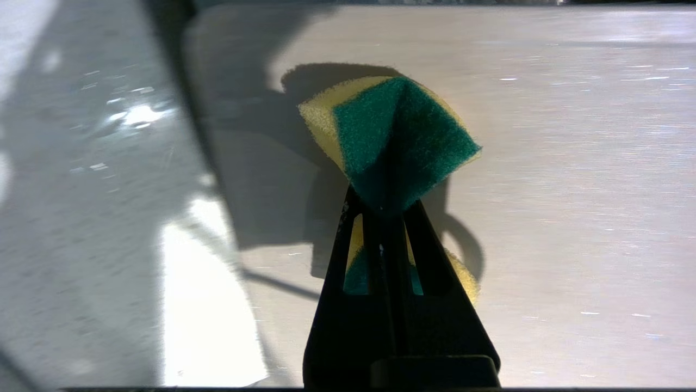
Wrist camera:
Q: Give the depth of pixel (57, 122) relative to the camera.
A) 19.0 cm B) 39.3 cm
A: A)
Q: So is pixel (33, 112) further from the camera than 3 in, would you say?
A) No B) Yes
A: B)
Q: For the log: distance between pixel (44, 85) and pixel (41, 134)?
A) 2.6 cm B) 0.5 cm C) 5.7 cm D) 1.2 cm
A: A)
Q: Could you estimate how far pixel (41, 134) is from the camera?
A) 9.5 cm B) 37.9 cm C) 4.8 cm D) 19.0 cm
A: D)
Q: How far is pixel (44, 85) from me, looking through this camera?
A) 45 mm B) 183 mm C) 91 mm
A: B)
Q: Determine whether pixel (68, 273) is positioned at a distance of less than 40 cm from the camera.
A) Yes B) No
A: A)
